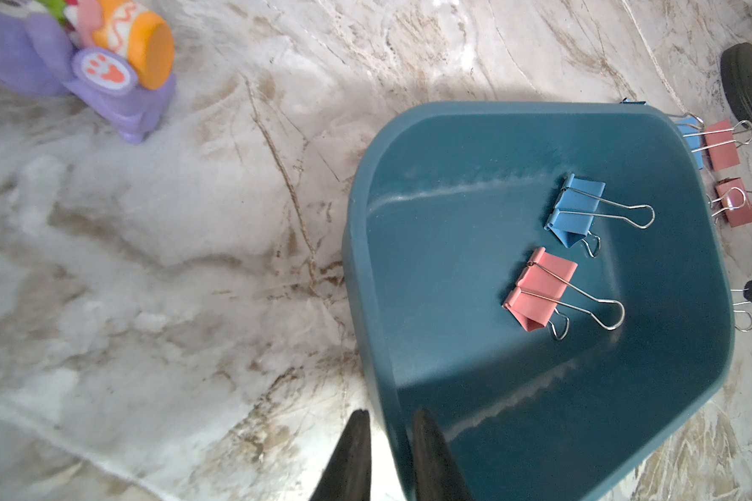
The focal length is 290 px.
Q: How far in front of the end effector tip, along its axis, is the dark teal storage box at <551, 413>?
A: Approx. 50 millimetres
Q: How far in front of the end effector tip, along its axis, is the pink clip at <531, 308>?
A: Approx. 90 millimetres
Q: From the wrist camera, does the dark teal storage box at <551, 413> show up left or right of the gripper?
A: Right
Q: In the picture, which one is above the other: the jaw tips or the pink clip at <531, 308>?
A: The pink clip at <531, 308>
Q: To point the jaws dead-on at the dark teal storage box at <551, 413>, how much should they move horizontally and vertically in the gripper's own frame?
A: 93 millimetres to the right / 64 millimetres down
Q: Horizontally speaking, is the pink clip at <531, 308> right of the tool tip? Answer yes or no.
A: Yes
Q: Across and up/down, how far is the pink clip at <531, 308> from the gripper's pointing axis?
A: 90 millimetres to the right / 23 millimetres down
